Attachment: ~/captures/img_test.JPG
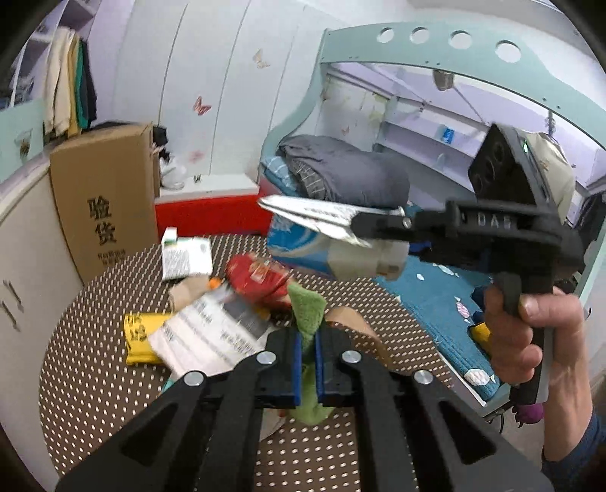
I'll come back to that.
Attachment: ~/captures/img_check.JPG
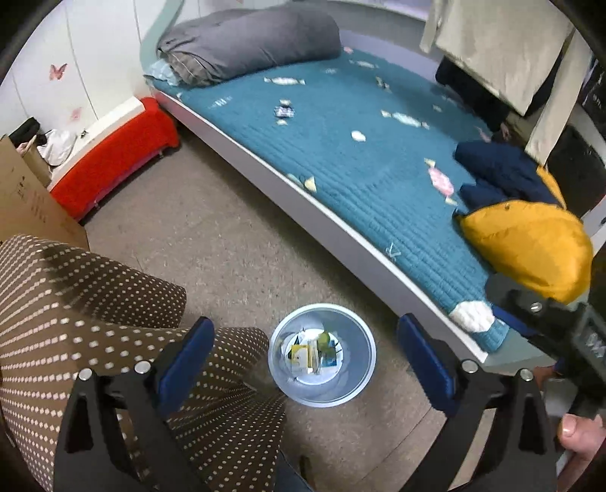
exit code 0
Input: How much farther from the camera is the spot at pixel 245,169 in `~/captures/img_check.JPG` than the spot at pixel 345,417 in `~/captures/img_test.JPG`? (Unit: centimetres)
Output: 46.5 centimeters
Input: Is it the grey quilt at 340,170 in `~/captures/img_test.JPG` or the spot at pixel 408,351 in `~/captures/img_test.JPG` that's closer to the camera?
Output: the spot at pixel 408,351 in `~/captures/img_test.JPG`
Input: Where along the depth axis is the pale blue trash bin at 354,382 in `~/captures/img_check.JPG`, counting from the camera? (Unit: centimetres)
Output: 50.8 centimeters
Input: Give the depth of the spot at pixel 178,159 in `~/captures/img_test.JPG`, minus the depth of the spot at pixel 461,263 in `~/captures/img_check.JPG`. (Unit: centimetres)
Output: 83.7 centimeters
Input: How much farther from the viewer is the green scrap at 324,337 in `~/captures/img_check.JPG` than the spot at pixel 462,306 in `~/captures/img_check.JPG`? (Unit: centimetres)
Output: 34.8 centimeters
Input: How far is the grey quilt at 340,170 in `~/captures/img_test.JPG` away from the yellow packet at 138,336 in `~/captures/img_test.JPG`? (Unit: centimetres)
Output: 133.9 centimeters
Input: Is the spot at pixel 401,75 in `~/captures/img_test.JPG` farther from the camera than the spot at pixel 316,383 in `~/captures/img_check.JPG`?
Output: yes
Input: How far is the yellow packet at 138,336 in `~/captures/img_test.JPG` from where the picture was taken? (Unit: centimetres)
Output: 19.2 centimeters
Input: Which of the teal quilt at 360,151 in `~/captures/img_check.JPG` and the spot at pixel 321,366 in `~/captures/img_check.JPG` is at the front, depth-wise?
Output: the teal quilt at 360,151 in `~/captures/img_check.JPG`
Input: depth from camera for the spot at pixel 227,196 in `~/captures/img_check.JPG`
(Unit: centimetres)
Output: 101.6 centimeters
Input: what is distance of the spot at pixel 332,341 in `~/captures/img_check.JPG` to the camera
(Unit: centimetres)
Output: 71.4 centimeters
